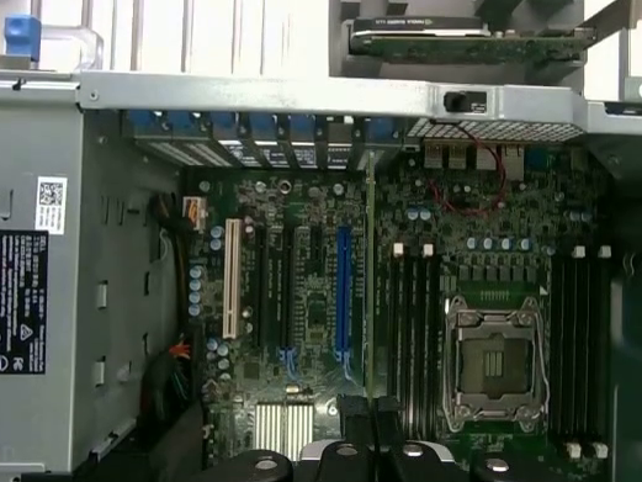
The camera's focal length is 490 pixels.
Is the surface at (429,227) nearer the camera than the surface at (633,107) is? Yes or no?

no

